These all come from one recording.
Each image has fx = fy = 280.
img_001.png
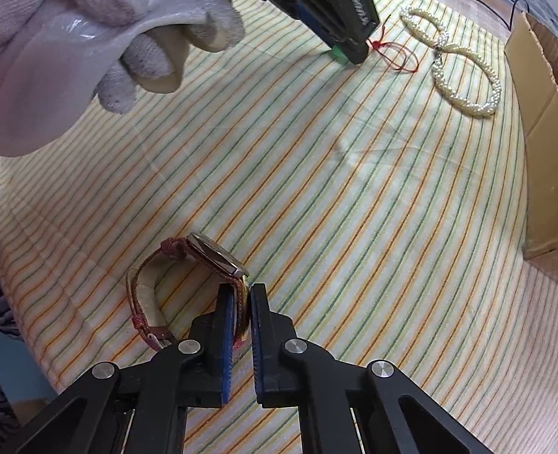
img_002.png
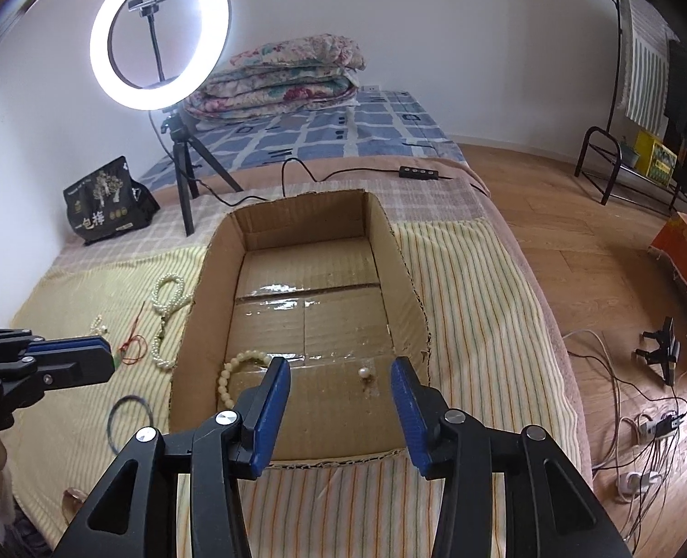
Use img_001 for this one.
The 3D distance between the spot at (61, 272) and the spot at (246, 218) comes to 123 millimetres.
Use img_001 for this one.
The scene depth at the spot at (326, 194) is 144 millimetres.
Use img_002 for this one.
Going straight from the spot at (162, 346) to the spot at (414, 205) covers 372 millimetres.
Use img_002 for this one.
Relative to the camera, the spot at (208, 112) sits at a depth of 916 millimetres.
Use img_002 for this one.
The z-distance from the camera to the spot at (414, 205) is 388 millimetres.
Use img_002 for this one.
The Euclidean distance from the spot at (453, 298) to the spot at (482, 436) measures 214 millimetres.
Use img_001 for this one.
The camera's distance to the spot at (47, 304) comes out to 125 millimetres.
